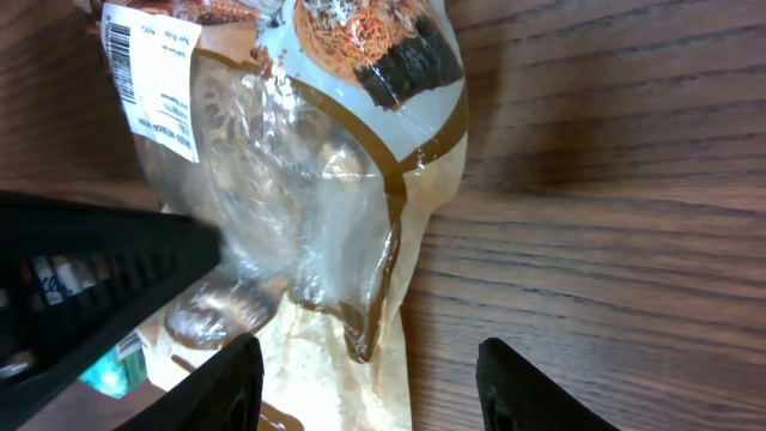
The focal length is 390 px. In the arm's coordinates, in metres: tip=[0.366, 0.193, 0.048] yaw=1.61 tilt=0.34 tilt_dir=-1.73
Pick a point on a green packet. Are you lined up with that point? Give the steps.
Green packet: at (115, 375)
Going straight down, the gripper lands at: (429, 258)
Error right in the picture ≈ -0.141 m
Error up in the picture ≈ -0.071 m
Picture right, in the arm's axes = (cos(yaw), sin(yaw)) = (cos(1.61), sin(1.61)) = (-0.039, 0.999)
Picture up, in the arm's axes = (-sin(yaw), cos(yaw)) = (-0.999, -0.039)
Move = error right × picture right + error up × picture up = -0.141 × (-0.039, 0.999) + (-0.071) × (-0.999, -0.039) = (0.076, -0.138) m
Goal = tip + move = (0.366, 0.193) + (0.076, -0.138) = (0.442, 0.055) m
Distance to move = √(0.076² + (-0.138)²) = 0.158 m
Lined up (within 0.02 m)? 0.158 ≥ 0.02, so no
